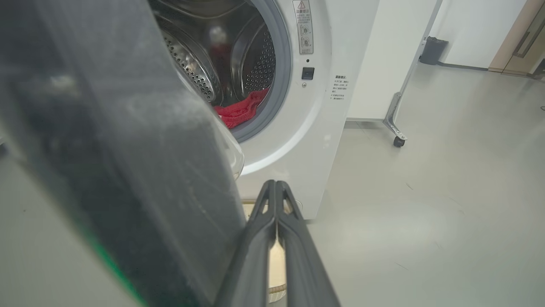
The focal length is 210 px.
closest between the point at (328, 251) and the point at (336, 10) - The point at (336, 10)
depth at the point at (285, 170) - 0.47m
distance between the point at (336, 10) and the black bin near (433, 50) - 2.72m
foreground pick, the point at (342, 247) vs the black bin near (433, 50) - The point at (342, 247)
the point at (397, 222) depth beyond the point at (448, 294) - 0.17m
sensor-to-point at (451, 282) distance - 0.57m
